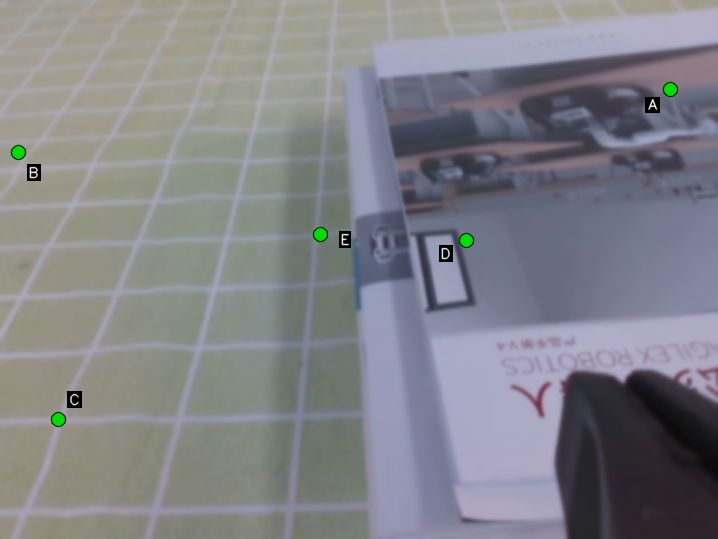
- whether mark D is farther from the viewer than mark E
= No
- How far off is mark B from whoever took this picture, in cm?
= 45.7
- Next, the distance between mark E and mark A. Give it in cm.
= 19.0
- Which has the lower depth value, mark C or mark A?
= mark C
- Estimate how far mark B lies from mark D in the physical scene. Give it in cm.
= 33.7
